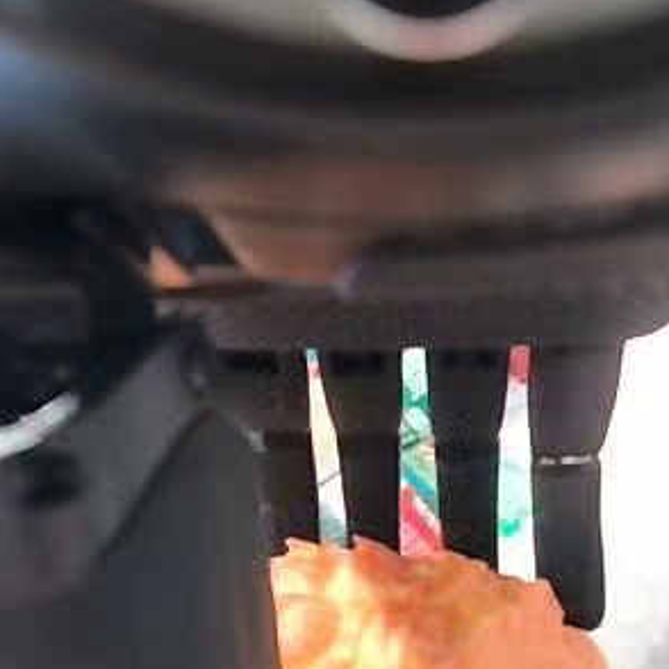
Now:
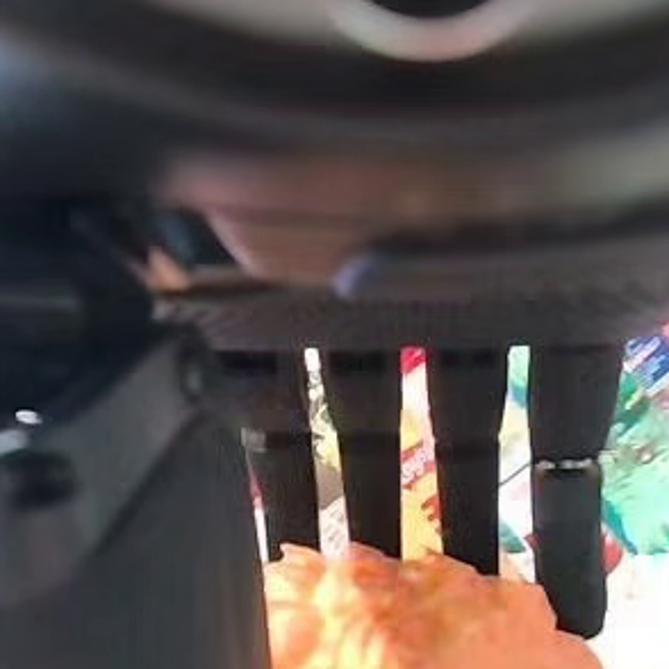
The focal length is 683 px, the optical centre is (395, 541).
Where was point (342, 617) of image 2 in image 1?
moved
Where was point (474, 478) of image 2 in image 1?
moved
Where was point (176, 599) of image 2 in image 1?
on the gripper
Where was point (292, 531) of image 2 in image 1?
on the gripper
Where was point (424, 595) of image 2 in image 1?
moved
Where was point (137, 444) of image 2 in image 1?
on the gripper
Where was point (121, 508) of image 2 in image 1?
on the gripper
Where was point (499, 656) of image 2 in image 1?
moved
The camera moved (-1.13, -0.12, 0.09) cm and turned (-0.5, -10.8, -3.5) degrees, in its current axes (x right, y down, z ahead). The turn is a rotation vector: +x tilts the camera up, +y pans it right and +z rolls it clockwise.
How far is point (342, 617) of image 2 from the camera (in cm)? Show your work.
Match in image 1: it moved, so can't triangulate
Estimated depth ≈ 11.1 cm
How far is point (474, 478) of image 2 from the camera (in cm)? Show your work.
Match in image 1: it moved, so can't triangulate
Estimated depth ≈ 14.1 cm
